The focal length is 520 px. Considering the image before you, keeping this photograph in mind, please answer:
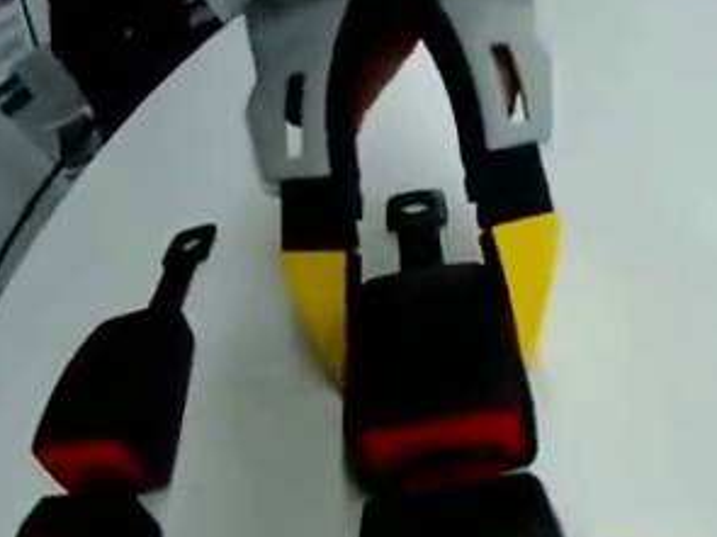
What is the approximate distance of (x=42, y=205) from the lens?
0.394 meters

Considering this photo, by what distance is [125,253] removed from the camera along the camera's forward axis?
289mm

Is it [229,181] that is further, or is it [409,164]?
[229,181]

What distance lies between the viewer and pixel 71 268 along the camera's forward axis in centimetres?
29.7

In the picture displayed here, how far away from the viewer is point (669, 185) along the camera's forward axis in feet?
0.729

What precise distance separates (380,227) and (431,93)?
0.557 ft

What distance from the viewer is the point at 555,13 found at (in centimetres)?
52.7

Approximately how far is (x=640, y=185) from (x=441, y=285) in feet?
0.455

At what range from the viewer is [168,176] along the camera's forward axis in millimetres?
361

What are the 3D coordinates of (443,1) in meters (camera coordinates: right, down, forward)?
(0.022, -0.083, 0.142)

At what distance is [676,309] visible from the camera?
16.3cm

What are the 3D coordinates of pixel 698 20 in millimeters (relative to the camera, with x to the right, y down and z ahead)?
(398, -331, 483)

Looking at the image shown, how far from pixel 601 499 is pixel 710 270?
0.114 m

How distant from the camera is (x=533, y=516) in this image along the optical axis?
10.0cm

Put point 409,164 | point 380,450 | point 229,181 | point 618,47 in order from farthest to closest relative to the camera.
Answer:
point 618,47 → point 229,181 → point 409,164 → point 380,450

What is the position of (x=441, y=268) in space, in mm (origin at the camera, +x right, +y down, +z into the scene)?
(28, 0, 172)

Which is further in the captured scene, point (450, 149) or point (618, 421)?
point (450, 149)

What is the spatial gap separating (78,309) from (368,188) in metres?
0.174

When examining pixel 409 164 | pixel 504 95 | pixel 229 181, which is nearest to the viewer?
pixel 504 95

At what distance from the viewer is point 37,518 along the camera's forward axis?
126 millimetres

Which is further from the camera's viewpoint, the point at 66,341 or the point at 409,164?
the point at 409,164

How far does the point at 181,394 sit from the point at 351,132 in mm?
111

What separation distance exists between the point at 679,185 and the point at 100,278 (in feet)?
1.050
